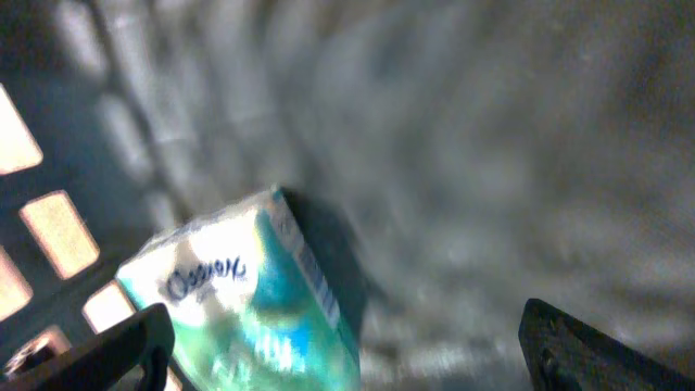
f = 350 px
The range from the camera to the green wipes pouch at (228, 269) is 0.104 m.
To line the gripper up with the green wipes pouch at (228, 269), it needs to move 0.035 m left.
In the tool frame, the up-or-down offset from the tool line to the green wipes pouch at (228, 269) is 0.007 m up.
